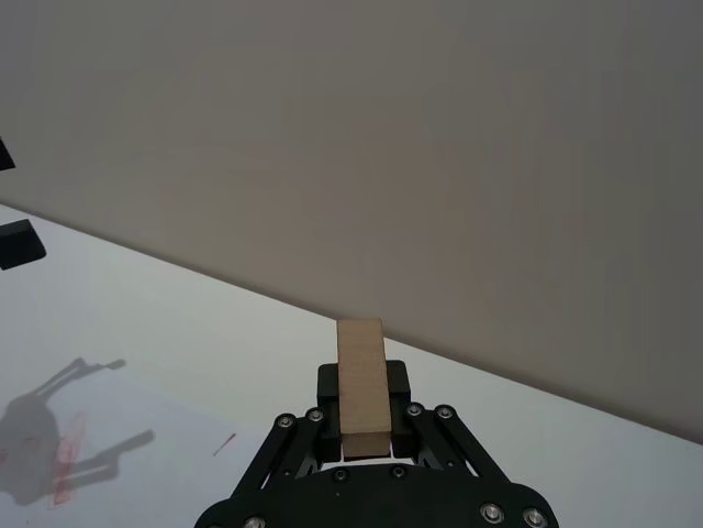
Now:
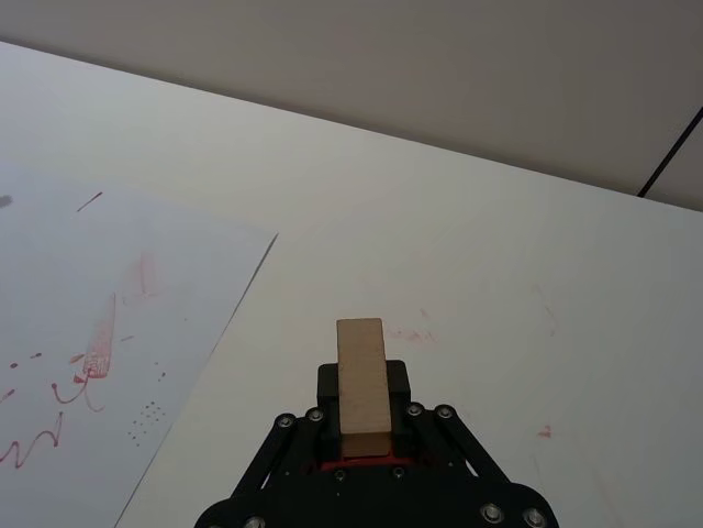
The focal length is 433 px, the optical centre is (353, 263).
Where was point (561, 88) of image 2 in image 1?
[665, 363]
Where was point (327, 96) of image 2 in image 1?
[429, 335]
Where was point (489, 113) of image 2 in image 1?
[589, 372]
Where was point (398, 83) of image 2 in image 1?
[500, 335]
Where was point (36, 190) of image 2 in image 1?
[170, 427]
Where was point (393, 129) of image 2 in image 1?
[490, 369]
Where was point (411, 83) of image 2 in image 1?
[513, 337]
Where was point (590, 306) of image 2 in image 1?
out of view
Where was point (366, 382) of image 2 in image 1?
moved
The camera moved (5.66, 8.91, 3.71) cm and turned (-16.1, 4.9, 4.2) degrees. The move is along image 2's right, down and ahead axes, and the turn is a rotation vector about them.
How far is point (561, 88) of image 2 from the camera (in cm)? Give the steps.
Same point in image 1: (665, 363)
Lens distortion: small
Without the rotation = (665, 363) rotated by (16.1, -4.9, -4.2) degrees = (609, 218)
Parallax in y = 218 - 88 = 130 px
Pixels from centre = 218 - 263 = -45 px
Depth = (focal length × move down - pixels from centre × move ahead) / parallax = (433 × 8.91 - (-45) × 3.71) / 130 = (3858.03 - (-166.95)) / 130 = 4024.98 / 130 = 31.0 cm
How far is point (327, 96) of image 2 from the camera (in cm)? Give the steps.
Same point in image 1: (429, 335)
Lens distortion: small
Without the rotation = (429, 335) rotated by (16.1, -4.9, -4.2) degrees = (391, 208)
Parallax in y = 208 - 96 = 112 px
Pixels from centre = 208 - 263 = -55 px
Depth = (focal length × move down - pixels from centre × move ahead) / parallax = (433 × 8.91 - (-55) × 3.71) / 112 = (3858.03 - (-204.05)) / 112 = 4062.08 / 112 = 36.3 cm
